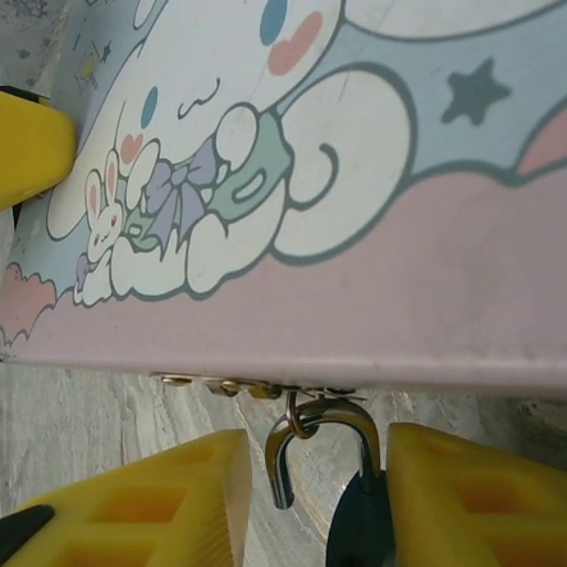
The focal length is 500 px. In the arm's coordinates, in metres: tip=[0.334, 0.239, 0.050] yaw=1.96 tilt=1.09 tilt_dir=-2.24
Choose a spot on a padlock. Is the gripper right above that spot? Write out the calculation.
Padlock: at (357, 526)
Going straight down, the gripper lands at: (318, 449)
Gap right in the image ≈ 0.006 m
Gap up in the image ≈ -0.013 m
Image right, in the arm's axes = (cos(yaw), sin(yaw)) = (cos(1.96), sin(1.96)) = (-0.379, 0.925)
Image up, in the arm's axes = (-sin(yaw), cos(yaw)) = (-0.925, -0.379)
Move = gap right × image right + gap up × image up = 0.006 × (-0.379, 0.925) + (-0.013) × (-0.925, -0.379) = (0.010, 0.010) m
Target = tip + move = (0.334, 0.239) + (0.010, 0.010) = (0.344, 0.249) m
Distance to move = √(0.010² + 0.010²) = 0.014 m
Lined up (within 0.02 m)? 0.014 < 0.02, so yes
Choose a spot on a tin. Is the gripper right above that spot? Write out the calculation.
Tin: at (452, 273)
Going straight down, the gripper lands at: (318, 449)
Gap right in the image ≈ 0.052 m
Gap up in the image ≈ 0.007 m
Image right, in the arm's axes = (cos(yaw), sin(yaw)) = (cos(1.96), sin(1.96)) = (-0.379, 0.925)
Image up, in the arm's axes = (-sin(yaw), cos(yaw)) = (-0.925, -0.379)
Move = gap right × image right + gap up × image up = 0.052 × (-0.379, 0.925) + 0.007 × (-0.925, -0.379) = (-0.026, 0.045) m
Target = tip + move = (0.334, 0.239) + (-0.026, 0.045) = (0.308, 0.284) m
Distance to move = √((-0.026)² + 0.045²) = 0.052 m
Lined up (within 0.02 m)? 0.052 ≥ 0.02, so no
